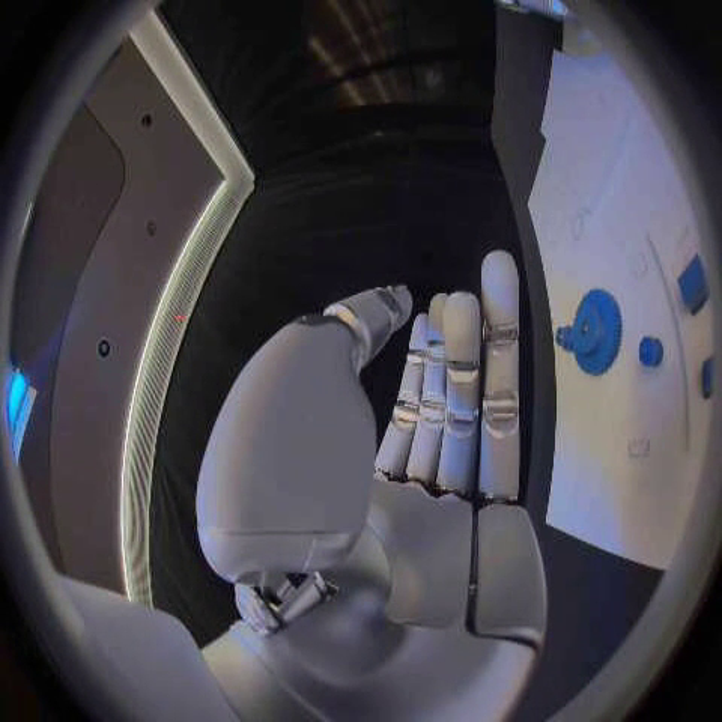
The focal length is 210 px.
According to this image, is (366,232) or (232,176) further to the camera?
(232,176)

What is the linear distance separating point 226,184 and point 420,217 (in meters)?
1.35

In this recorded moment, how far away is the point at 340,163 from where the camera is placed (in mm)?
926

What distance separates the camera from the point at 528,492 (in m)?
0.22

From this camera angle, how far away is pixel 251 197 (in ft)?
3.76

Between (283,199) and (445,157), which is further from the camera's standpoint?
(283,199)

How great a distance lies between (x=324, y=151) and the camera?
1009 mm

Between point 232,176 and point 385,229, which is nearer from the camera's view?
point 385,229

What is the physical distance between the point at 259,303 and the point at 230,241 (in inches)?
24.25

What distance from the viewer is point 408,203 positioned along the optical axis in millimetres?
727

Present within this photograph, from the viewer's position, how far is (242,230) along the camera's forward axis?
3.481ft

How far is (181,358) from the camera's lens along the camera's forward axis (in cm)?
100.2

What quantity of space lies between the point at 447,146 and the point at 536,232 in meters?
0.83

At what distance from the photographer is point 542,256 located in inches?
9.51

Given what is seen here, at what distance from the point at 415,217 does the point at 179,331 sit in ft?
4.75

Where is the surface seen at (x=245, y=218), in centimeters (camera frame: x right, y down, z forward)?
(-77.4, -75.4, 109.1)

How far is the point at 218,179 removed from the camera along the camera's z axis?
1.00 m

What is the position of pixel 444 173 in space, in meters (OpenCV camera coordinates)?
(0.347, -0.657, 0.711)

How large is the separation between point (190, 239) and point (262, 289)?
2.493ft

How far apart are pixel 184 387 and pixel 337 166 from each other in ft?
4.38

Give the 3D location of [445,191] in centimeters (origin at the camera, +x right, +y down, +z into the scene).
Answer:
(33.0, -55.4, 68.7)
